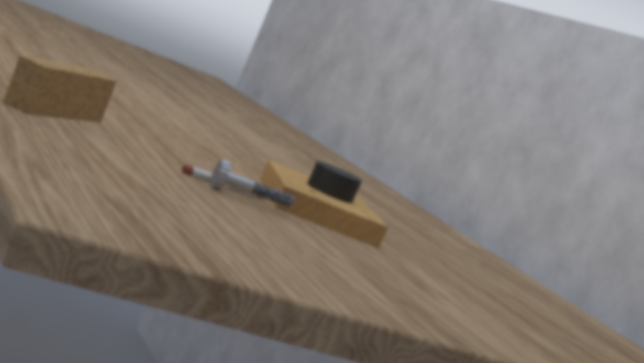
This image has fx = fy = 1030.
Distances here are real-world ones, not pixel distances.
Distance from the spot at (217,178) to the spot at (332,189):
15.0 centimetres
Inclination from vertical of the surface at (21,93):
0°
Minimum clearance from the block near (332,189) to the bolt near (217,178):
1.7 centimetres
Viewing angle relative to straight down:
83°
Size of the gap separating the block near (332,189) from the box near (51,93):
18.0 centimetres
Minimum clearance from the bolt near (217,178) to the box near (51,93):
14.8 centimetres
